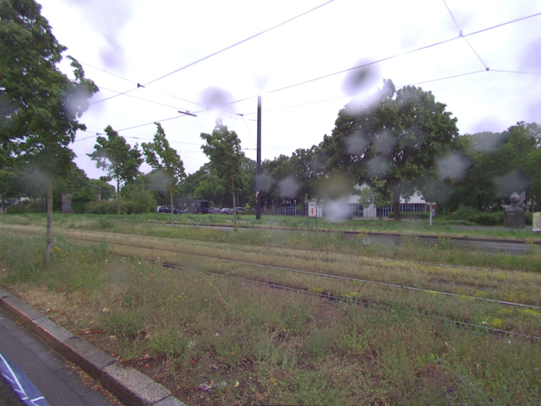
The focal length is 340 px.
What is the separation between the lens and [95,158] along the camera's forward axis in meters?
24.0

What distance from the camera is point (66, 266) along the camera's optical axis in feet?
24.0

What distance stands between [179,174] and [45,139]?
14055mm

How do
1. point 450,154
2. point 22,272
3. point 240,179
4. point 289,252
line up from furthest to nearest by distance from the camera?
point 450,154, point 240,179, point 289,252, point 22,272

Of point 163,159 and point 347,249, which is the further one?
point 163,159

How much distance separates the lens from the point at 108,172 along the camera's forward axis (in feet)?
77.9

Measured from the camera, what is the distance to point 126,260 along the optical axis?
8.97 meters

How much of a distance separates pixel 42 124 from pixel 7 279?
11.4ft

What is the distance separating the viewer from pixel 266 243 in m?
13.3

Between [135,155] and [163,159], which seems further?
[135,155]

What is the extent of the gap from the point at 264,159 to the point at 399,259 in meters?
44.8

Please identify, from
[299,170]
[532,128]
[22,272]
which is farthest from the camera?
[532,128]

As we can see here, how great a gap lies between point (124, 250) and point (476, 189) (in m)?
48.1

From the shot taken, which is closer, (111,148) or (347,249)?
(347,249)

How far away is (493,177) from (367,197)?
98.1 ft

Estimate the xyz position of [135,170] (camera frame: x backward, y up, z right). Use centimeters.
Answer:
(-2411, 222, -957)

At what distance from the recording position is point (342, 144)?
3021 centimetres

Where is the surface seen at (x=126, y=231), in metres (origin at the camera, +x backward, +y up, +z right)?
(-20.12, -1.67, -8.49)

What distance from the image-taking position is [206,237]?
15805 millimetres

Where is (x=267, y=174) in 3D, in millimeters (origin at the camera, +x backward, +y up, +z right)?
(-52626, 4326, -479)

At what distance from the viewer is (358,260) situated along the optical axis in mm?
9114

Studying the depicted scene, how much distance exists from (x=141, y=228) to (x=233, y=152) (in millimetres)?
7769

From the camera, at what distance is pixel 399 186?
105ft
